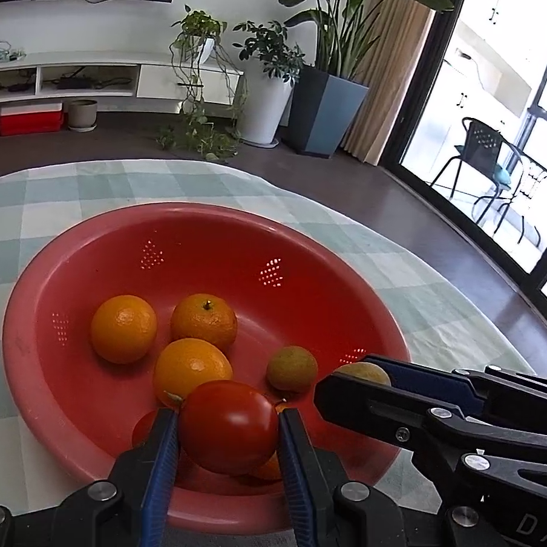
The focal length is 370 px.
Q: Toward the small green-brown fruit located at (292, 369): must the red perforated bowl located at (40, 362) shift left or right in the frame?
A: Right.
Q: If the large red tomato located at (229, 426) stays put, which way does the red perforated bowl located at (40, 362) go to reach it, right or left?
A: Right.
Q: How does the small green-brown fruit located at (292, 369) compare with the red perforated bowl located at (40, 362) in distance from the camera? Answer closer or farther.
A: Farther.
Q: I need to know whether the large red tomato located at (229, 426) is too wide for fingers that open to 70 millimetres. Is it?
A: No.
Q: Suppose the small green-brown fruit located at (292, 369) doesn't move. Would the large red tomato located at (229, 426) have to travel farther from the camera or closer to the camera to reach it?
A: Farther.
